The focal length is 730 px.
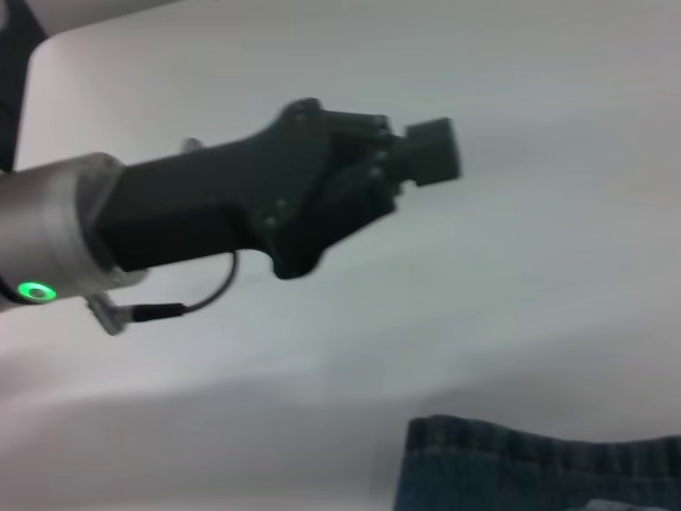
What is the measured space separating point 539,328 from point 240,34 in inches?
13.15

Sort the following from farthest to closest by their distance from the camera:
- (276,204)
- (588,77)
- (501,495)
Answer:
(588,77), (501,495), (276,204)

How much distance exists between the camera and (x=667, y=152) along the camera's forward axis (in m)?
0.41

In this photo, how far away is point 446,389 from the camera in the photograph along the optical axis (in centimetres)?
35.8

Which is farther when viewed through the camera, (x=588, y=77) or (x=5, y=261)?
(x=588, y=77)

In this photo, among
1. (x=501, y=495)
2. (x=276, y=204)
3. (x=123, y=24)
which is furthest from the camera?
(x=123, y=24)

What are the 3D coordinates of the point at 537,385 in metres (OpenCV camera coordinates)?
(0.094, 0.062, 0.349)

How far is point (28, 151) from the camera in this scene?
1.767 feet

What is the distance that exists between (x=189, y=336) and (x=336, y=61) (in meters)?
0.23

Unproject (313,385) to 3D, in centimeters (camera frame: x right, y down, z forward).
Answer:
(-1.4, 6.6, 37.6)

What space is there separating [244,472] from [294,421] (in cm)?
3.3

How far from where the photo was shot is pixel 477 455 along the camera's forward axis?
0.33 meters

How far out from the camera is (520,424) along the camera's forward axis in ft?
1.11

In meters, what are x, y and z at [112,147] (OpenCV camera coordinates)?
(-0.158, -0.075, 0.520)

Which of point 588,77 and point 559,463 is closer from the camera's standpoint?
point 559,463

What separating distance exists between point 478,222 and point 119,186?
0.21 metres

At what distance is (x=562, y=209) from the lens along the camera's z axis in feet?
1.33

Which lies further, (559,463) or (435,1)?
(435,1)

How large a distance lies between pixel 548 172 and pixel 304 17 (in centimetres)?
24.1

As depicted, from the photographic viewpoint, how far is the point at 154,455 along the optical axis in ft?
1.23

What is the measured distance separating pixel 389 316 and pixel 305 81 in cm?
20.6

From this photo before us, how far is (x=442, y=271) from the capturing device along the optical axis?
1.309 ft

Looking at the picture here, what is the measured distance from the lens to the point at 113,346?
0.42 meters
